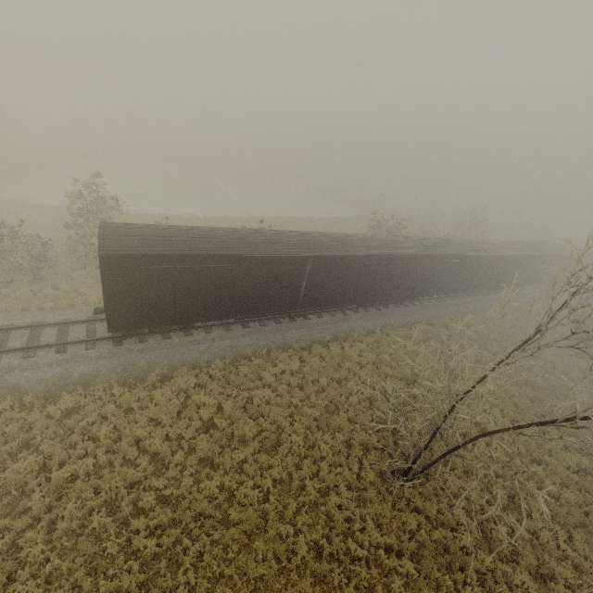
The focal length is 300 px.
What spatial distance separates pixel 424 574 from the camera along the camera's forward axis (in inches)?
342

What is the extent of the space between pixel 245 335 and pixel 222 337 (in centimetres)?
123

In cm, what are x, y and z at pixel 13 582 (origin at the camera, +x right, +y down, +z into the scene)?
(-691, 698, 724)

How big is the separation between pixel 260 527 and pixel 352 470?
396 centimetres

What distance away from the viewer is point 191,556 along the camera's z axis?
26.9 feet

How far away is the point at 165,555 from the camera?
27.1 feet

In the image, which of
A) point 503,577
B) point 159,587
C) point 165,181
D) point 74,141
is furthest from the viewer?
point 74,141

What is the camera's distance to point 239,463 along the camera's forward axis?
10.9m

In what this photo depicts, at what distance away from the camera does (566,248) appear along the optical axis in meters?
34.0

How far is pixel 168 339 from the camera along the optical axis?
14.6 m

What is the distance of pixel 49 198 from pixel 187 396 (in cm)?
2972

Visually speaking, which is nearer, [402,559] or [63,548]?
[63,548]

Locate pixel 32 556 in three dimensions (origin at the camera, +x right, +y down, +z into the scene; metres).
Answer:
(-6.68, 6.59, 7.52)

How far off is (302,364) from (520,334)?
19.6 meters

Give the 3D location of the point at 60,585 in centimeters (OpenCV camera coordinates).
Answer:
(-560, 685, 704)

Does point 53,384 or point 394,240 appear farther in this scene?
point 394,240

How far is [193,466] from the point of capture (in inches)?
411

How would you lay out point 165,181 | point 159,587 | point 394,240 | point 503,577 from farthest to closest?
1. point 165,181
2. point 394,240
3. point 503,577
4. point 159,587

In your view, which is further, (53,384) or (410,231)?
(410,231)

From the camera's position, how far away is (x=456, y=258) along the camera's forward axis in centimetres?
2233
